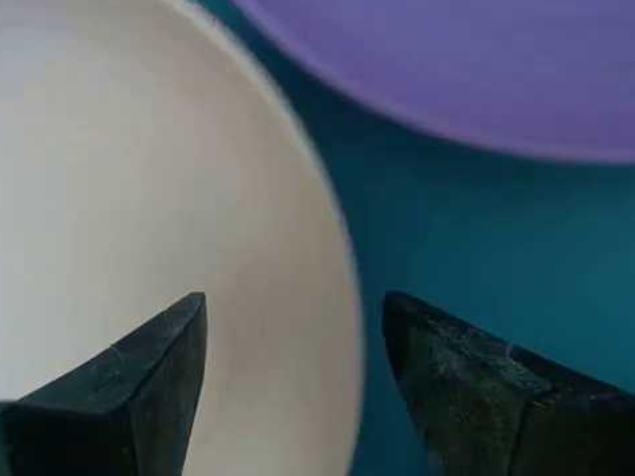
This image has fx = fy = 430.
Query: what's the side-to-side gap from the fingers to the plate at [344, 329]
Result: That's 12 millimetres to the right.
